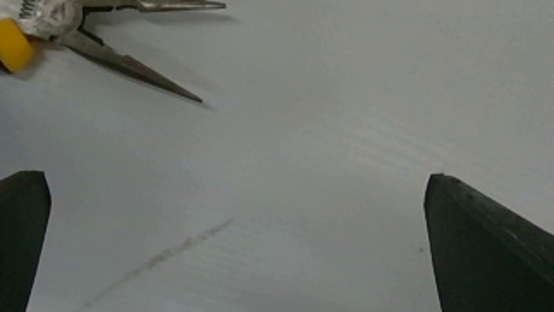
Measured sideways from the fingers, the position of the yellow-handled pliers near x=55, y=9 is 6.6 cm left.
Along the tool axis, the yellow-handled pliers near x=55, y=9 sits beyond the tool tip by 9.5 cm.
